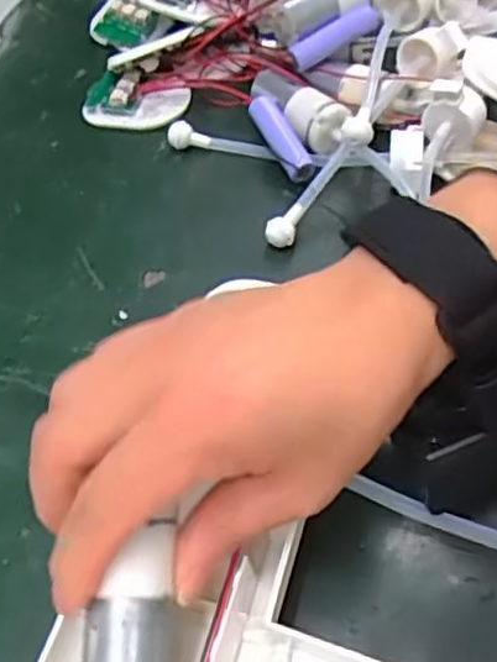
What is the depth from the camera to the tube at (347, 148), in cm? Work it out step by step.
Edge pixels: (370, 124), (275, 248)
True span across the view ≈ 7.4 cm
Span in pixels = sqrt((370 - 275)^2 + (248 - 124)^2) = 156 px
Focal length ≈ 780 px
Depth = focal length * true span / span in pixels = 780 * 7.4 / 156 = 37.0 cm
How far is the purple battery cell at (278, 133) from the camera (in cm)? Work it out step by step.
Edge pixels: (254, 96), (308, 179)
True span across the view ≈ 5.1 cm
Span in pixels = sqrt((308 - 254)^2 + (179 - 96)^2) = 99 px
Depth = focal length * true span / span in pixels = 780 * 5.1 / 99 = 40.2 cm
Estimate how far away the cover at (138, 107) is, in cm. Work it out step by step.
Edge pixels: (87, 91), (185, 112)
True span across the view ≈ 5.7 cm
Span in pixels = sqrt((185 - 87)^2 + (112 - 91)^2) = 100 px
Depth = focal length * true span / span in pixels = 780 * 5.7 / 100 = 44.5 cm
